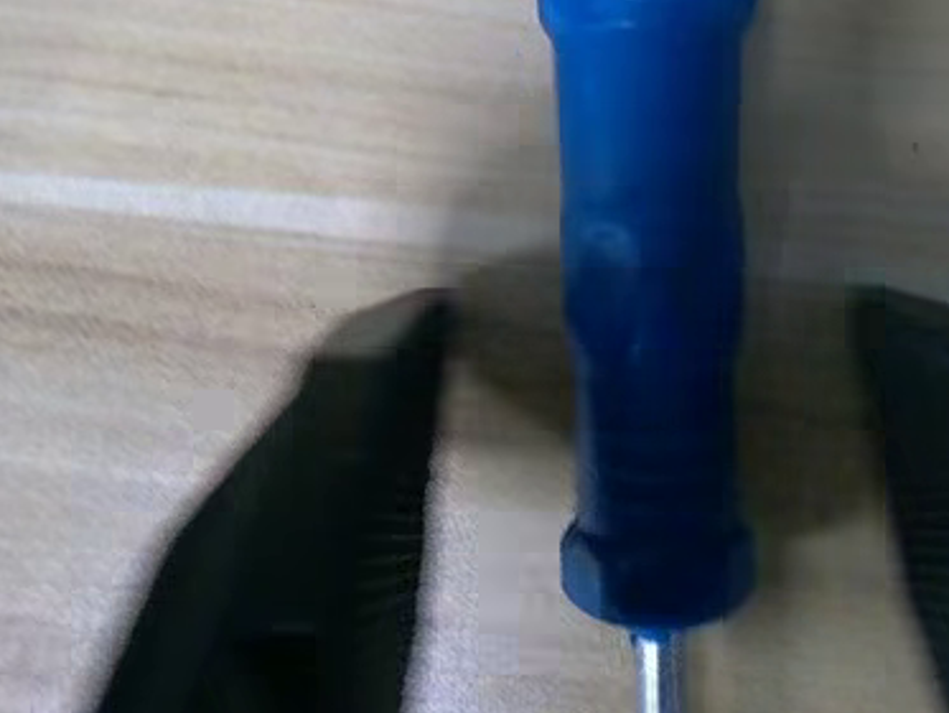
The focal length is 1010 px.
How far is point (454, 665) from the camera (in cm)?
10.4
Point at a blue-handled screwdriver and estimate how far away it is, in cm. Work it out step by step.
Position in the image: (650, 281)
Edge pixels: (566, 257), (741, 257)
Apparent size = 741 - 566 = 175 px
Actual size: about 1.6 cm
Distance from the camera = focal length * actual size / apparent size = 1010 * 1.6 / 175 = 9.2 cm
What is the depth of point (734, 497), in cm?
9.4
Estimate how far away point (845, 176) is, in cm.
10.2
